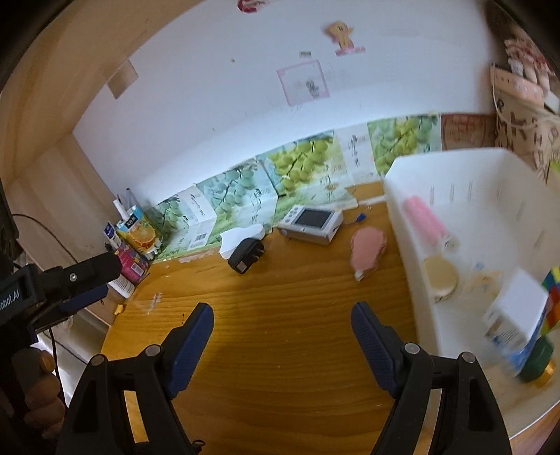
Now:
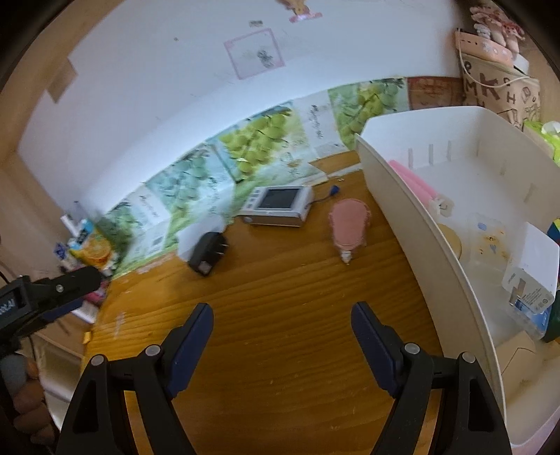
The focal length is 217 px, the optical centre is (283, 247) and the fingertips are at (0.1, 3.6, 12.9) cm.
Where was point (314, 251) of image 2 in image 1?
[334, 267]
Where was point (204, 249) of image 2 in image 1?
[243, 251]
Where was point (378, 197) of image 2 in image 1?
[395, 228]
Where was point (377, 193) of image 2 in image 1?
[394, 225]
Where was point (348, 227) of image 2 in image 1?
[365, 251]
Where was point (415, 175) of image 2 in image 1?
[432, 212]
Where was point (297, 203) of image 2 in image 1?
[327, 225]
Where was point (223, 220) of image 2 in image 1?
[263, 229]
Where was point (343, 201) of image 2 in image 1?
[366, 227]
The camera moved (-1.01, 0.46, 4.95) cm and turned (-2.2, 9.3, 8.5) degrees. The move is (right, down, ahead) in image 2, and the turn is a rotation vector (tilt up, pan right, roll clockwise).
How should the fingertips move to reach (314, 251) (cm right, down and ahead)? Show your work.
Match in image 1: (334, 267)
Lens distortion: too large to triangulate
Depth by eye ≈ 23.7 cm
Right of the camera = (x − centre x) × depth ÷ focal length = (314 − 283) × 23.7 ÷ 217 = 3.4 cm
Down from the camera = (y − centre y) × depth ÷ focal length = (251 − 247) × 23.7 ÷ 217 = 0.4 cm
From the fingertips = (right, down, depth) − fingertips = (3.4, 0.4, 23.7) − (0.1, 3.6, 12.9) = (3.3, -3.2, 10.8) cm
Would closing now pinch that exact spot? no
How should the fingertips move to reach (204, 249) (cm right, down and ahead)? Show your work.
Match in image 1: (243, 251)
Lens distortion: small
Corrected for the turn = (243, 251) rotated by (2.2, -9.3, -8.5) degrees = (206, 251)
Disparity in x = 206 − 204 = 2 px, too small to triangulate
Depth by eye ≈ 26.9 cm
Right of the camera ≈ -10.2 cm
Down from the camera ≈ 0.3 cm
From the fingertips = (right, down, depth) − fingertips = (-10.2, 0.3, 26.9) − (0.1, 3.6, 12.9) = (-10.3, -3.3, 14.0) cm
Would closing now pinch that exact spot? no
